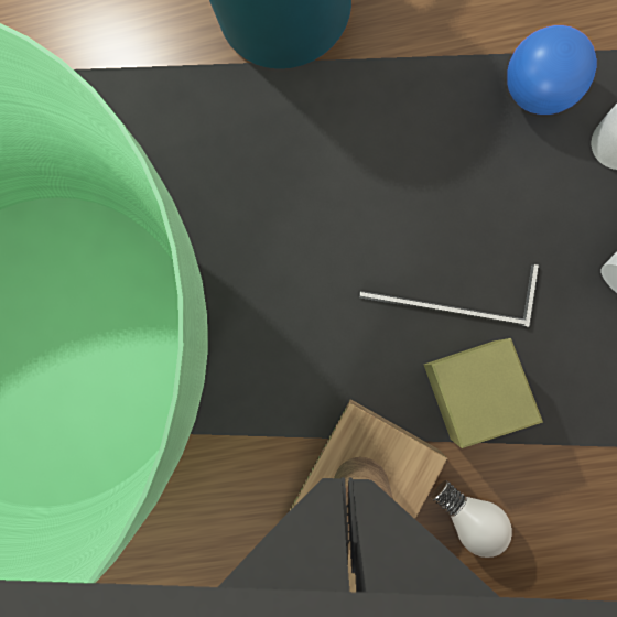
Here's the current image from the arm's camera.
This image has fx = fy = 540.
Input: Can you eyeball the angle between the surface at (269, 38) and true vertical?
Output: About 0°.
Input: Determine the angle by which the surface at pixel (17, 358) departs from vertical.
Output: About 90°.
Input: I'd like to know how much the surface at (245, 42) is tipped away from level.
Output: About 90°.
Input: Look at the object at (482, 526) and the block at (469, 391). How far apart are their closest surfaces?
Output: About 0.018 metres.
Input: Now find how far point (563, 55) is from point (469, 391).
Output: About 0.157 metres.
